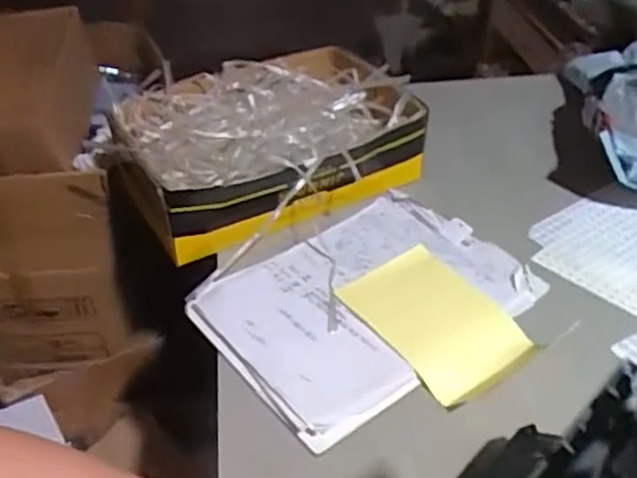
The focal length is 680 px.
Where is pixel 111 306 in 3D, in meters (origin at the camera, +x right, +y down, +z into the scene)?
(-0.323, 0.105, 1.040)

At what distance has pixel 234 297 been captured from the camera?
28.78 inches

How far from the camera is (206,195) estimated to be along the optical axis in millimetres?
742

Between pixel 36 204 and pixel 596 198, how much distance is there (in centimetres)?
74.7

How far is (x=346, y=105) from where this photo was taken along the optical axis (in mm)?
871

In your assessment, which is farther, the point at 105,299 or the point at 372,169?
the point at 105,299

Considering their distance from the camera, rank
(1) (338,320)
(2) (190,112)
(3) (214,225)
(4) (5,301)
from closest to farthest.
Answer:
(1) (338,320) < (3) (214,225) < (2) (190,112) < (4) (5,301)

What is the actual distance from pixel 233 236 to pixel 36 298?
425mm

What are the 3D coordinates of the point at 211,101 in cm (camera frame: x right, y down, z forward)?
(-14.2, -18.2, 89.2)

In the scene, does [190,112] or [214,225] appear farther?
[190,112]

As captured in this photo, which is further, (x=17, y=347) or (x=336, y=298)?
(x=17, y=347)

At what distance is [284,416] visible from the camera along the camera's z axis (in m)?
0.610

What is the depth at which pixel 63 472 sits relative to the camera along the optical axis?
0.361 meters

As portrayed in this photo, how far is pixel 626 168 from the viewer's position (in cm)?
82.8

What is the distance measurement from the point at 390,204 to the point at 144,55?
67.7cm

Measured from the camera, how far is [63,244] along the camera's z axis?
38.28 inches

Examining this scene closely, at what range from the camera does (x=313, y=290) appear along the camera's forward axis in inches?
29.09

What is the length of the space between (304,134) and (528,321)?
0.327 meters

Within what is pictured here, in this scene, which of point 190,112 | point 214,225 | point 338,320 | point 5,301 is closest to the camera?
point 338,320

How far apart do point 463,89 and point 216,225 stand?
0.532m

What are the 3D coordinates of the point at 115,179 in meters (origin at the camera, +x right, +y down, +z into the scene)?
(-0.273, -0.081, 0.898)

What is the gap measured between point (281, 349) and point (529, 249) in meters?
0.325

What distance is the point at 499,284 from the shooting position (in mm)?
741
